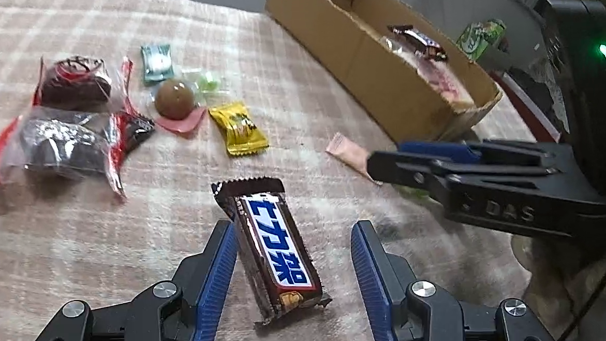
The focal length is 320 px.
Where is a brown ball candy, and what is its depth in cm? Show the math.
Pixel: (175, 102)
Edge pixels: (166, 117), (184, 81)
Span in pixels = √((184 − 166)² + (117 − 81)²) = 40 px
True span ≈ 2.6 cm
Depth = focal length × true span / span in pixels = 320 × 2.6 / 40 = 20.8 cm
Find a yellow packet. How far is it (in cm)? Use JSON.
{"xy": [244, 140], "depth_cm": 20.2}
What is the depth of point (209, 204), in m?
0.168
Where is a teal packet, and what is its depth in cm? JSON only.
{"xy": [158, 65], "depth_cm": 22.3}
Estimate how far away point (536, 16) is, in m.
0.875
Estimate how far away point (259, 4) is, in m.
0.728
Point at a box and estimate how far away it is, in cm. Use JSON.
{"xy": [336, 11], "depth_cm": 26.9}
